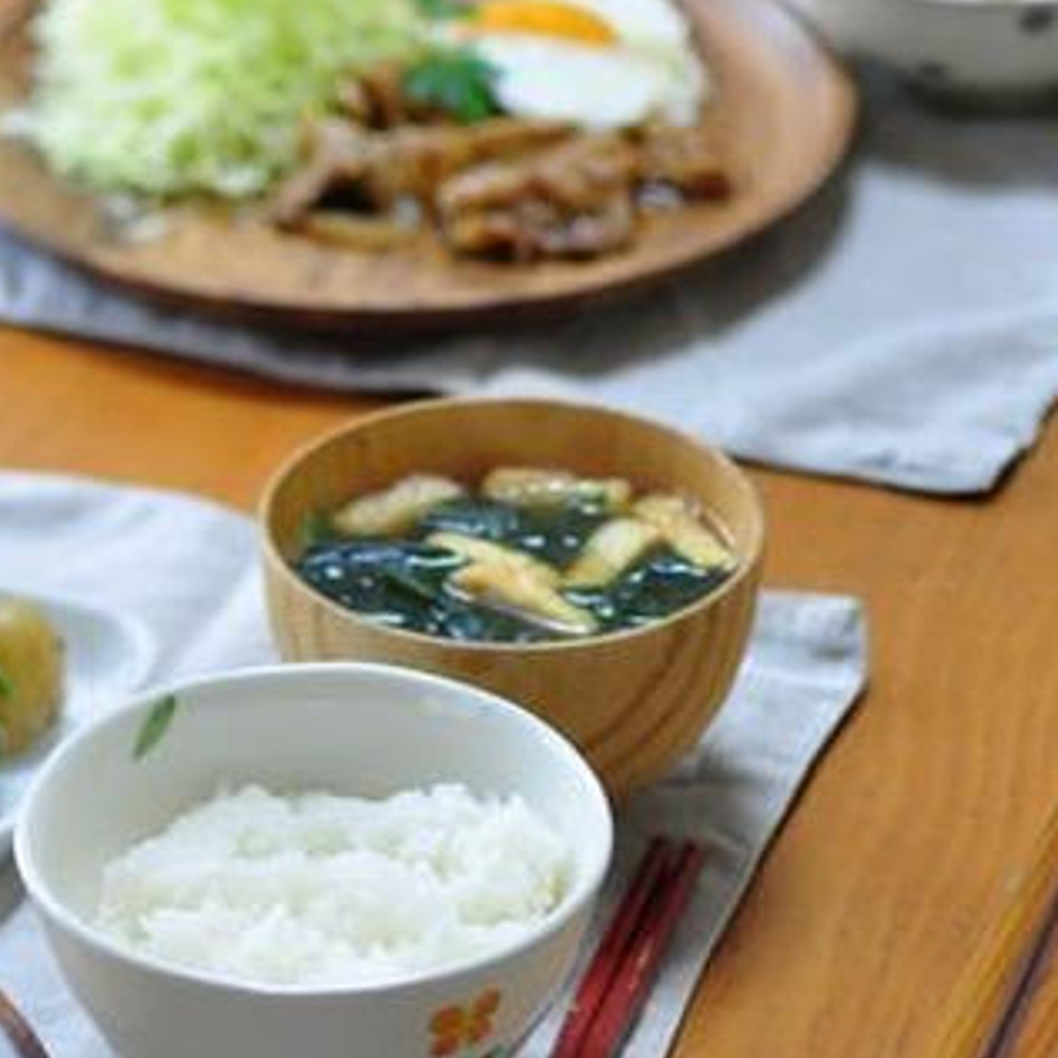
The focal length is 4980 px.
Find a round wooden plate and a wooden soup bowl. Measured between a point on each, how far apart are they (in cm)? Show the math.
Round wooden plate: at (420, 276), depth ≈ 128.5 cm
Wooden soup bowl: at (547, 677), depth ≈ 105.2 cm
Offset in the image plane ≈ 10.9 cm
Depth offset = 128.5 − 105.2 = 23.3 cm
Total distance = √(offset in the image plane² + depth offset²) = √(10.9² + 23.3²) = 25.7 cm
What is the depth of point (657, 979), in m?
1.044
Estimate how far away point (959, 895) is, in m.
1.064
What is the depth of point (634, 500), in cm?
111.8
